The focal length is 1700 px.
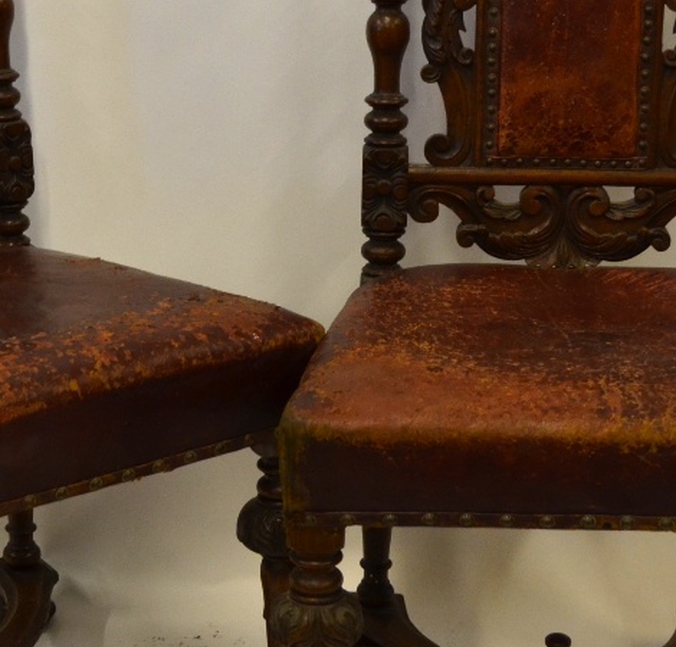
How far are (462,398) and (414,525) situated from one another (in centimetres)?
15

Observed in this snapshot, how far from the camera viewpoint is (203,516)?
9.15ft

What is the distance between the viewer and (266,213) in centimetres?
268

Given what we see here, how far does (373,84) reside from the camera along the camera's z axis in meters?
2.54

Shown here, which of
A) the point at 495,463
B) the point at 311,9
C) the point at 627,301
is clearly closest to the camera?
the point at 495,463

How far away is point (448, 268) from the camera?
232 centimetres

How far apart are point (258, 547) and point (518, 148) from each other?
64 centimetres

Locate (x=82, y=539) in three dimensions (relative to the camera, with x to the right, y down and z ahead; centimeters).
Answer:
(-42, 36, 281)

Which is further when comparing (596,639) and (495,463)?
(596,639)

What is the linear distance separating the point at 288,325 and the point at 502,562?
85 centimetres

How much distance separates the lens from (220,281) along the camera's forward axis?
2720mm

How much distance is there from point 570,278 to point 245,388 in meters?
0.50

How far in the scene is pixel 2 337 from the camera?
76.5 inches

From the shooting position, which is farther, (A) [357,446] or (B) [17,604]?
(B) [17,604]

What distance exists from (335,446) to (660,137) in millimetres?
758

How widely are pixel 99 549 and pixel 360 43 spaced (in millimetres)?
933

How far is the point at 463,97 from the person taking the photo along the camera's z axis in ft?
7.58

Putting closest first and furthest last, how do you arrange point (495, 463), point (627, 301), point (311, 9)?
point (495, 463)
point (627, 301)
point (311, 9)

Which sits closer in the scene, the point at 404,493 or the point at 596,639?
the point at 404,493

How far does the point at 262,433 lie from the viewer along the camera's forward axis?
81.6 inches

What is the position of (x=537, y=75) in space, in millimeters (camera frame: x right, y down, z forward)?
(267, -334, 2289)

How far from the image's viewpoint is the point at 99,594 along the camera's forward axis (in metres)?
2.76

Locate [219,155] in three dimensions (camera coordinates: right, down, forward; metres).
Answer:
(-0.19, -0.26, 2.65)
